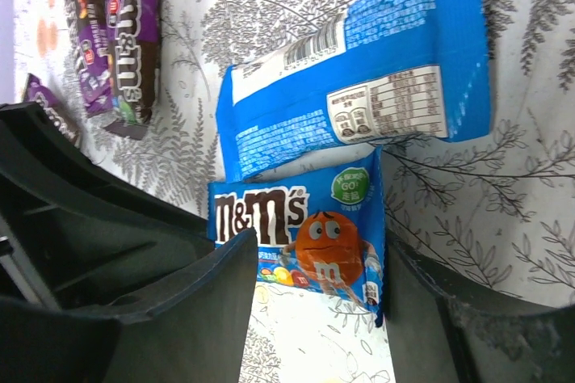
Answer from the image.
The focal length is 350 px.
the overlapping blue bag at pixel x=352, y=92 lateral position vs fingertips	Right: 1.3 centimetres
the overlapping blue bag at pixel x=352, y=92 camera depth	12.8 centimetres
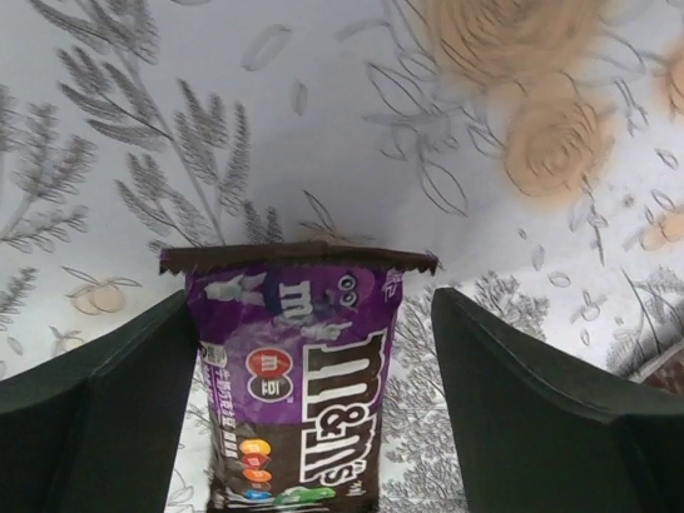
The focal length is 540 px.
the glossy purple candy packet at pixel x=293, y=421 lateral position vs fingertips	Left: 0.7 centimetres
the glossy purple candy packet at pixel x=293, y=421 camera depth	14.9 centimetres
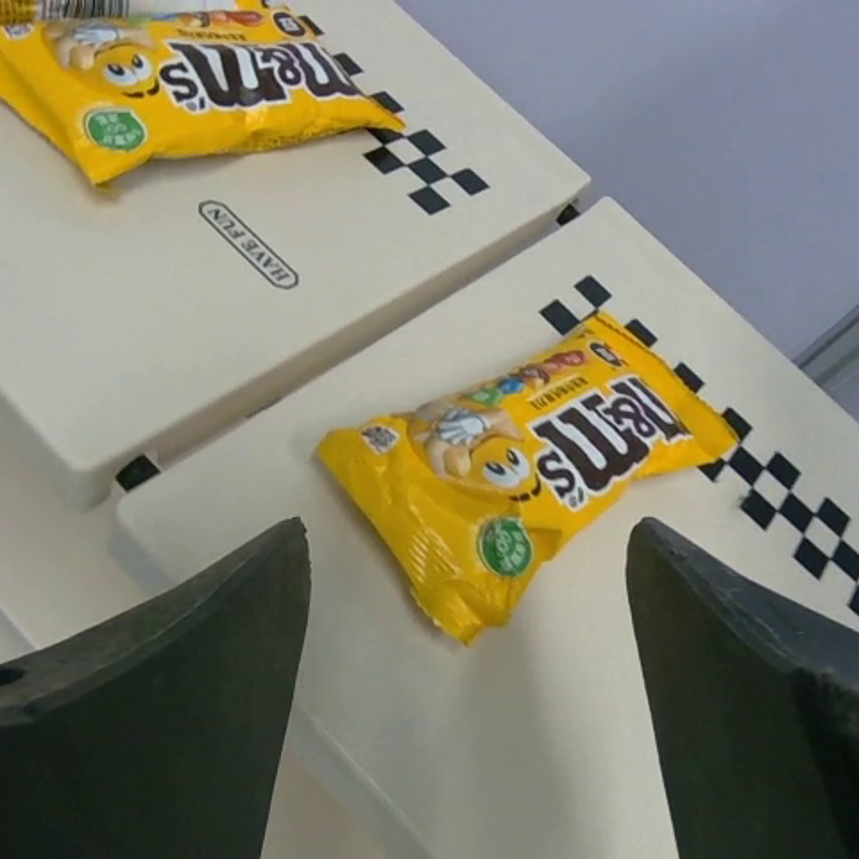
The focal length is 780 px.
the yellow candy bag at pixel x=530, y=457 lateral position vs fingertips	Right: 1.7 centimetres
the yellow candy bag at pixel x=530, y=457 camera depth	20.7 centimetres
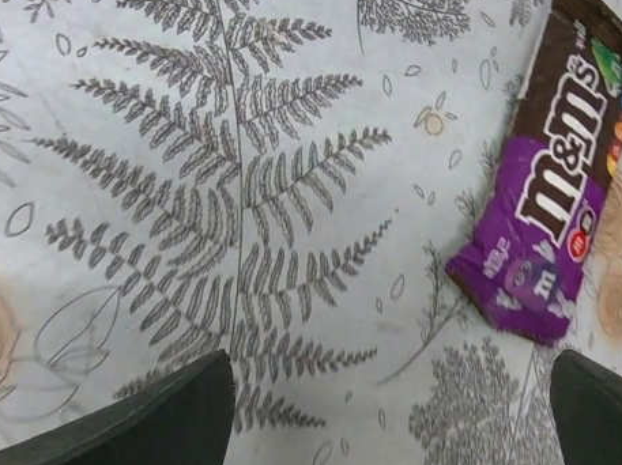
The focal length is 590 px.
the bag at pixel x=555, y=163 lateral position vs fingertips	Right: 5.8 centimetres
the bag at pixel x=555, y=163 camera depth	20.6 centimetres
